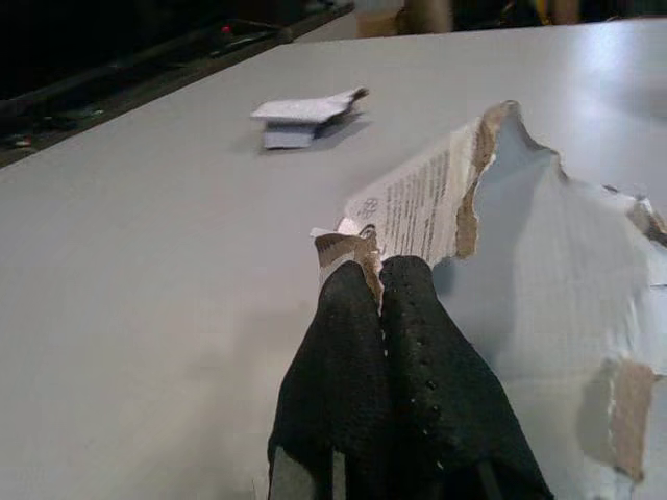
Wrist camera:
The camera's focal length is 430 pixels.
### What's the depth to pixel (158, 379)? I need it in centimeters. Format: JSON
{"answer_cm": 17.9}

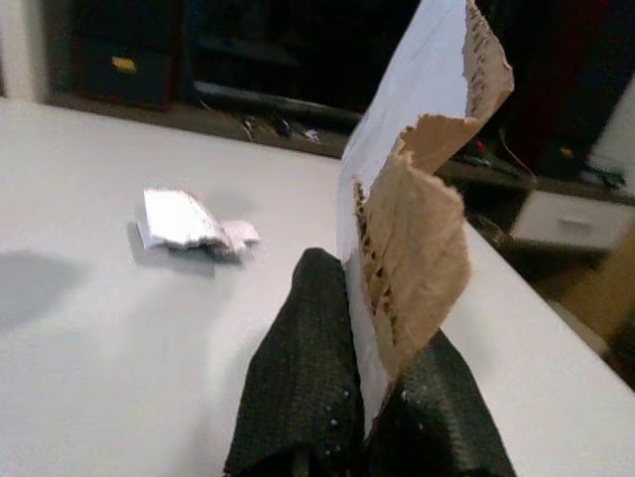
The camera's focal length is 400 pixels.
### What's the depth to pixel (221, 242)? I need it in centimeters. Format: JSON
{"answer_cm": 31.7}

